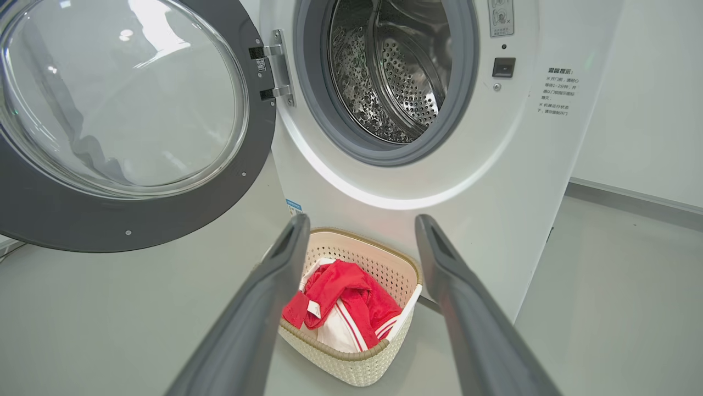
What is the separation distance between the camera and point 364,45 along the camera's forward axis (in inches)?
25.38

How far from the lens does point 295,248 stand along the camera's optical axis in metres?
0.090

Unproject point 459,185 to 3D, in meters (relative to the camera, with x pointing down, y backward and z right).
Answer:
(-0.052, -0.394, 0.160)

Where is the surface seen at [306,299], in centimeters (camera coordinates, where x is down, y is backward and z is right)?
(13.9, -47.1, -8.0)

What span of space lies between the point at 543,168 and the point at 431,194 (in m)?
0.162

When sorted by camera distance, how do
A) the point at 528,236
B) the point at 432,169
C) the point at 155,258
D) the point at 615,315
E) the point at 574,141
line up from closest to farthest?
the point at 574,141 < the point at 528,236 < the point at 432,169 < the point at 615,315 < the point at 155,258

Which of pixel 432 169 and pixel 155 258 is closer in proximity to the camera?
pixel 432 169

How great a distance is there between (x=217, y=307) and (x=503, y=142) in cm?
65.2

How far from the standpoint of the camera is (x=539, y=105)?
0.924 ft

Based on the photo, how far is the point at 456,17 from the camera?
30.2cm

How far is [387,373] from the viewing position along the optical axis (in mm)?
464

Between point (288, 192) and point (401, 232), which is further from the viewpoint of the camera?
point (288, 192)

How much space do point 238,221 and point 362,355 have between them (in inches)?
27.79

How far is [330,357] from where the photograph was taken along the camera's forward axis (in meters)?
0.390

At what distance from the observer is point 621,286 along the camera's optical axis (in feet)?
1.767

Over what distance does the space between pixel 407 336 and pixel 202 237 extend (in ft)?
2.318

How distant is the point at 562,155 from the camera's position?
289mm

